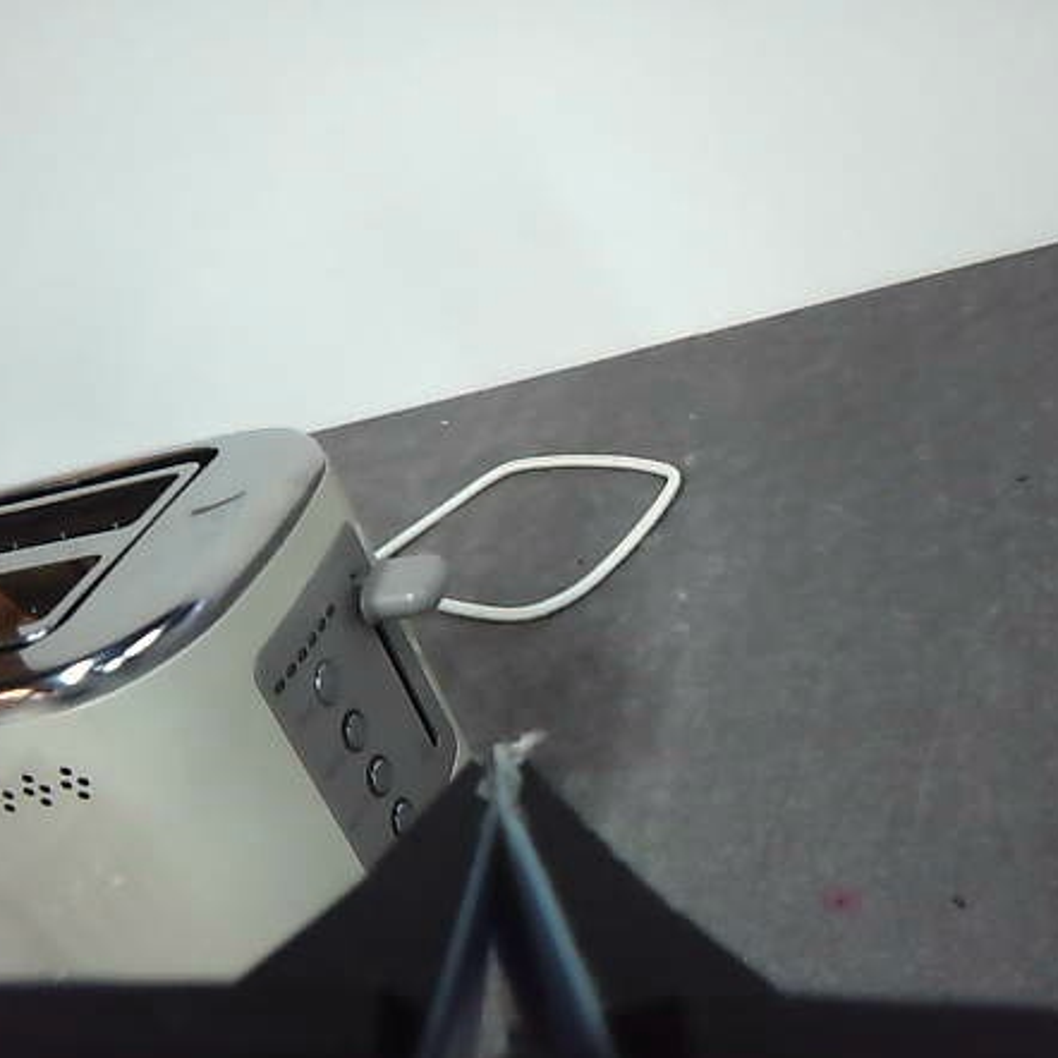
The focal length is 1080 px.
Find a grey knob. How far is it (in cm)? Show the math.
Location: (405, 585)
Opposite edges: (359, 596), (446, 576)
Size in the image = √((446 − 359)² + (596 − 576)²) = 89 px
Actual size ≈ 3.0 cm
Distance from the camera = focal length × actual size / size in the image = 1080 × 3.0 / 89 = 36.4 cm
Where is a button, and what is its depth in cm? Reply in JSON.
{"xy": [379, 776], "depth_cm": 36.4}
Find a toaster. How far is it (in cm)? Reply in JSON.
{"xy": [140, 788], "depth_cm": 30.5}
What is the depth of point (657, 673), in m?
0.492
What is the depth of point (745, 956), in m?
0.357
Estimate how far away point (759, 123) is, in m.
0.708
